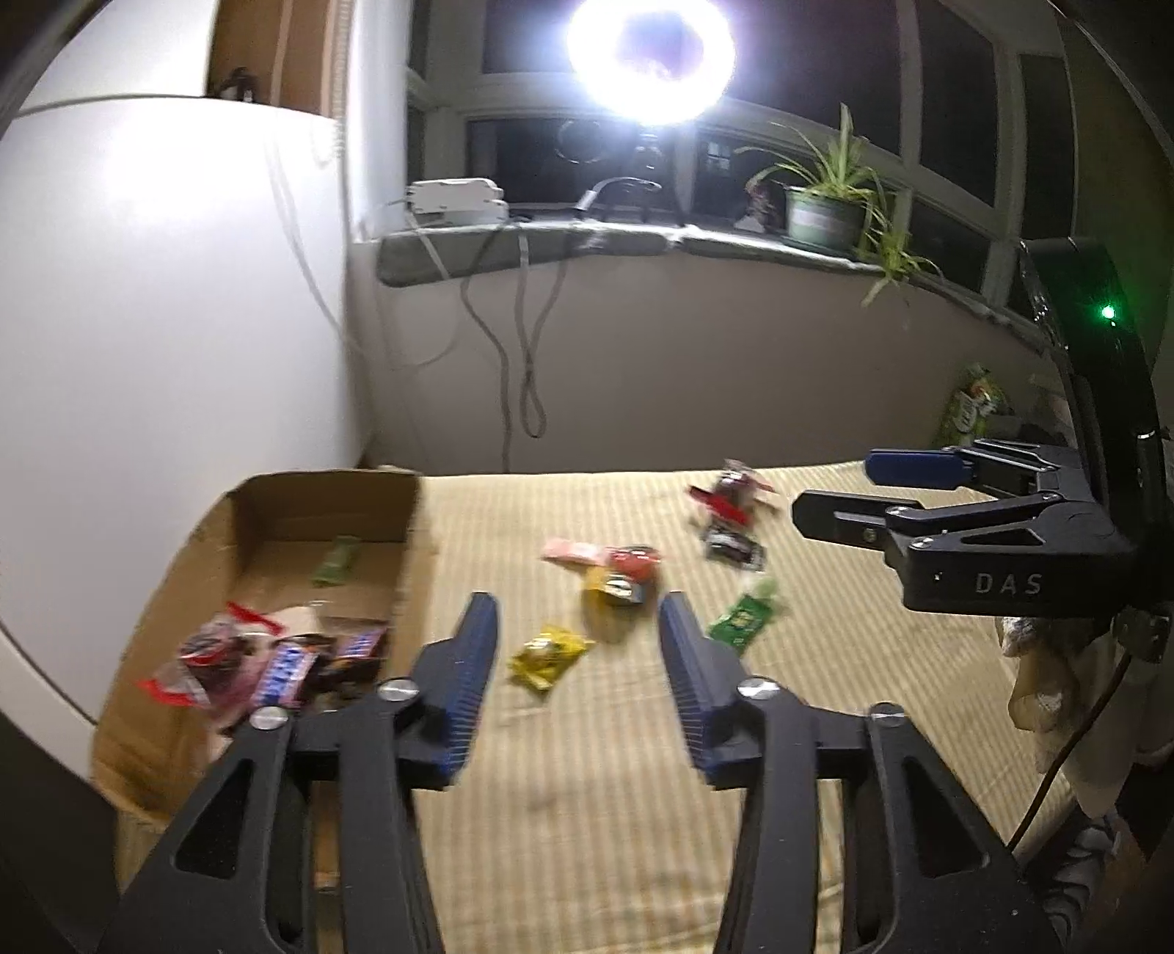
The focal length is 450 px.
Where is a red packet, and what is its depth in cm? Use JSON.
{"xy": [213, 649], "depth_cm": 15.4}
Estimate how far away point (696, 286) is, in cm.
60.0
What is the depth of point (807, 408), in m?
0.730
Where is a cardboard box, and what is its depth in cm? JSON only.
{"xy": [219, 529], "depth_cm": 25.3}
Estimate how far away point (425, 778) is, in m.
0.062
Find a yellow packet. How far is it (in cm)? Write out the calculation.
Location: (547, 652)
Opposite edges: (528, 641), (564, 674)
Apparent size = sqrt((564 - 528)^2 + (674 - 641)^2) = 49 px
True size: about 2.8 cm
Depth = focal length * true size / apparent size = 450 * 2.8 / 49 = 25.7 cm
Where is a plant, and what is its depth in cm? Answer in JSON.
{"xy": [831, 188], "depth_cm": 54.2}
